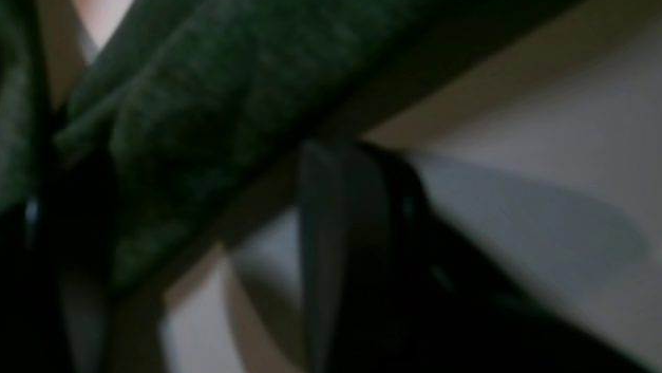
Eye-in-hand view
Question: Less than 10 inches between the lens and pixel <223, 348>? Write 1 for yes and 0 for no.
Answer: 1

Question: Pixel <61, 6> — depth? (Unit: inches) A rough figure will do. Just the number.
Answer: 5

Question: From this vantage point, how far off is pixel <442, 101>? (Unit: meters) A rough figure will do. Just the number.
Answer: 0.11

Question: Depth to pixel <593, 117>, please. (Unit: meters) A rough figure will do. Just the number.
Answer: 0.10

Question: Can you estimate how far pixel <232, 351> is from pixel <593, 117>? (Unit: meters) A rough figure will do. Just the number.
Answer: 0.08

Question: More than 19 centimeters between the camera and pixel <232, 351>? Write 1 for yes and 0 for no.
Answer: 0

